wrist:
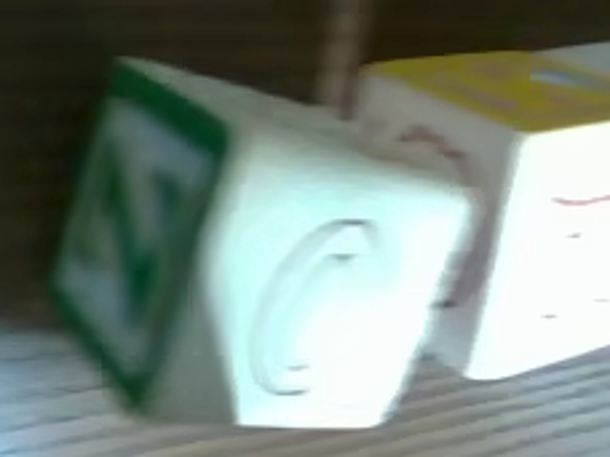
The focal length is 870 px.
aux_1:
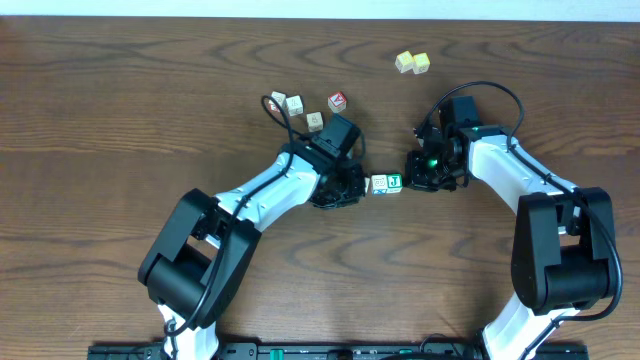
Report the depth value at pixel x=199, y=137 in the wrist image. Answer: 0.078 meters
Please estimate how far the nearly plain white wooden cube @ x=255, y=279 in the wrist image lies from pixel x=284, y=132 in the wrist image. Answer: 0.014 meters
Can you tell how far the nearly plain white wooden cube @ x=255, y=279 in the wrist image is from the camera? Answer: 0.078 meters
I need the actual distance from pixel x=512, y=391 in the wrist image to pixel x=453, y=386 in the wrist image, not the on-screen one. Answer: 0.016 meters
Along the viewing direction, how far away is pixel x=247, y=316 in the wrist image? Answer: 0.080 meters
